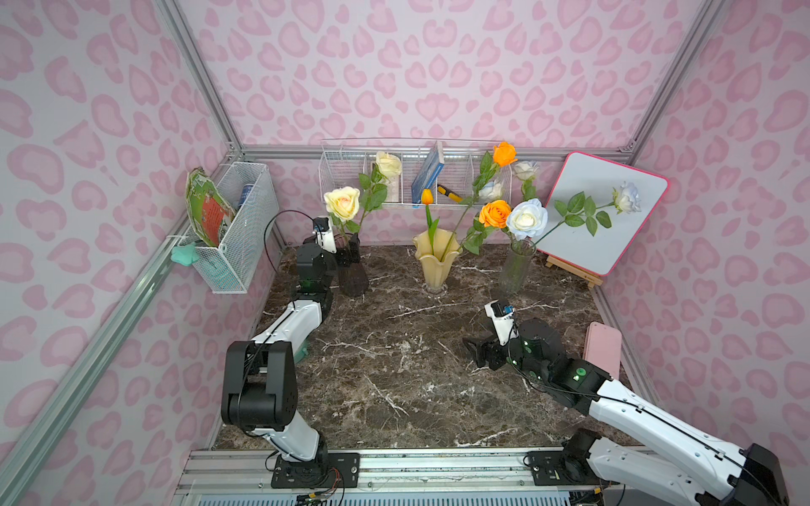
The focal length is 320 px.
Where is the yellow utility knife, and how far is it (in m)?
(444, 189), 0.998 m
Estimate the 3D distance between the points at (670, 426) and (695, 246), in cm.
55.2
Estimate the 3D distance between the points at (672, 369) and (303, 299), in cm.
98.0
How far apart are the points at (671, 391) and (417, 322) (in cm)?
72.9
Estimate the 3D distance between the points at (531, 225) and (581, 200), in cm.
27.7
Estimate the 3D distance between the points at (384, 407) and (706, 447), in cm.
65.1
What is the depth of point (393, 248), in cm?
122.7
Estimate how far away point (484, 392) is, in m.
0.87
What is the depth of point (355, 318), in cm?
102.7
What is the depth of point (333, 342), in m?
0.97
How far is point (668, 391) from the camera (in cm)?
88.1
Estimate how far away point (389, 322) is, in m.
1.01
